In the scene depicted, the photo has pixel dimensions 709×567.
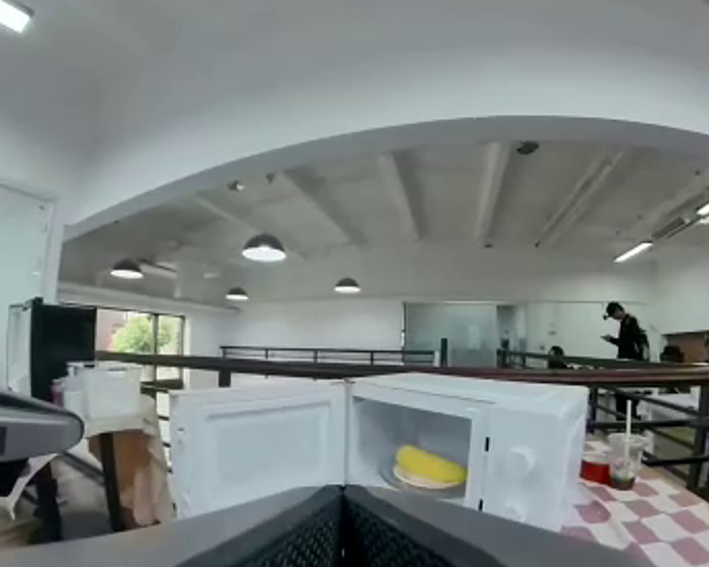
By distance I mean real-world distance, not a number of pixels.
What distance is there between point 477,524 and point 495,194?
4.805 m

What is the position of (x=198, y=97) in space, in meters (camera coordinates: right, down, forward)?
(-1.097, -1.365, 1.977)

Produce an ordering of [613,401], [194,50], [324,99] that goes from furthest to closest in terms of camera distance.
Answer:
[613,401]
[194,50]
[324,99]

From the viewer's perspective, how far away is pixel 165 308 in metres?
5.143

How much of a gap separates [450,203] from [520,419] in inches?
186.24

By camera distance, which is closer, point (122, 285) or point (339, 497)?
point (339, 497)

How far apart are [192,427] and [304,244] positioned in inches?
210.51

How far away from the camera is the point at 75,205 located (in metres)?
2.367

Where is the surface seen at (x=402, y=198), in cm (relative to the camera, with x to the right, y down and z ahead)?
(72.0, -126.8, 461.7)

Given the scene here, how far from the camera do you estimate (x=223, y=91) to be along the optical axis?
1.902 metres

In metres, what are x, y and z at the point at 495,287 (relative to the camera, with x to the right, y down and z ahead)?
(2.558, 0.037, 5.403)

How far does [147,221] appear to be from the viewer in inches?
169.30

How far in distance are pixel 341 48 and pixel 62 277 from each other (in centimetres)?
573.2

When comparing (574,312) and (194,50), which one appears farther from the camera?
(574,312)

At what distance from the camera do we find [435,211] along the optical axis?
4.915 metres

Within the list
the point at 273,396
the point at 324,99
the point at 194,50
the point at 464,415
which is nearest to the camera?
the point at 464,415

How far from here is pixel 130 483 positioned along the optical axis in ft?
4.430

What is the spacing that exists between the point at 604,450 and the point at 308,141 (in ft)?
6.050

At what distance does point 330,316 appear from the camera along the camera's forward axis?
233.25 inches

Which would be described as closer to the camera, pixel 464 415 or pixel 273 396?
pixel 464 415

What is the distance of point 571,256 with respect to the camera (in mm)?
5106

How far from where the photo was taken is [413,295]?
5735 millimetres

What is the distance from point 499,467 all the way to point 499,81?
1720 millimetres
